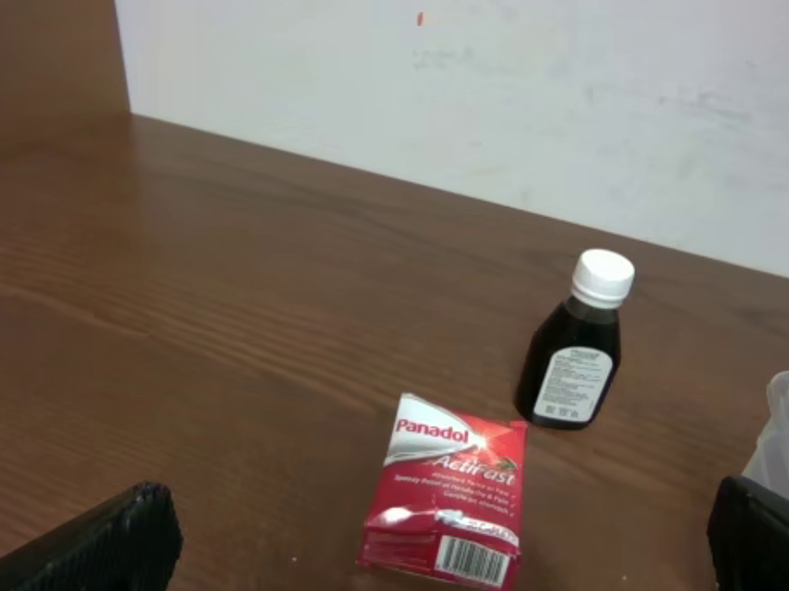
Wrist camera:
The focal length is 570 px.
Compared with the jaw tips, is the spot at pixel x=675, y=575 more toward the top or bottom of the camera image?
The spot at pixel x=675, y=575 is closer to the bottom edge than the jaw tips.
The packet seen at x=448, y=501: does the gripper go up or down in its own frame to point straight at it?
For pointing at the packet seen at x=448, y=501, the required vertical shift in the gripper's frame is down.
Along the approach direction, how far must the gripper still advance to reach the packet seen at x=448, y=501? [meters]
0.118 m in the pointing direction.
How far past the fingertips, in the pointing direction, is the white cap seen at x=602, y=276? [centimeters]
The white cap seen at x=602, y=276 is 19.9 cm ahead.
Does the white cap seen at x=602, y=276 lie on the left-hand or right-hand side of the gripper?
Easy: right.
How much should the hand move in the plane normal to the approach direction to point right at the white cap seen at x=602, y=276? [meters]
The gripper should go 0.089 m right and 0.040 m down.
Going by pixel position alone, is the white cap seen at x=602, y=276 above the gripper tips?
Yes.
